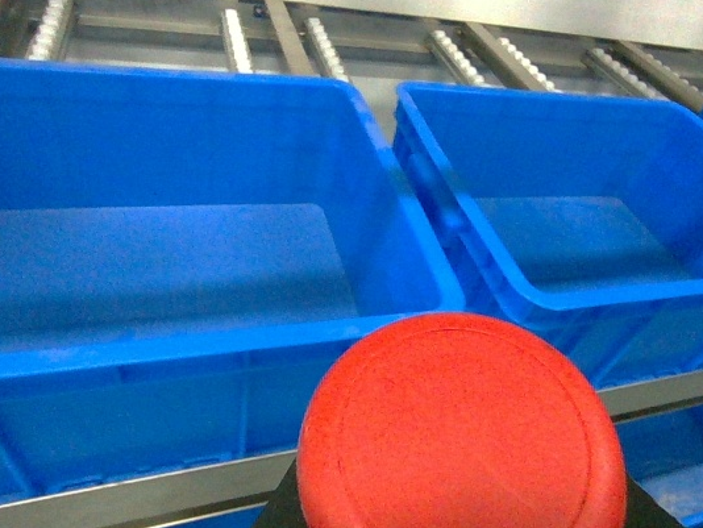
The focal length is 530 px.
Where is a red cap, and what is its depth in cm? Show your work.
Location: (462, 449)
Edges: (299, 443), (619, 443)
Size in the image = 619 - 299 = 320 px
Physical size ≈ 4.0 cm
Distance from the camera = focal length × physical size / size in the image = 530 × 4.0 / 320 = 6.6 cm
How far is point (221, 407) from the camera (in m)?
0.338
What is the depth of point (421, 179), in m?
0.493
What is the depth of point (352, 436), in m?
0.062
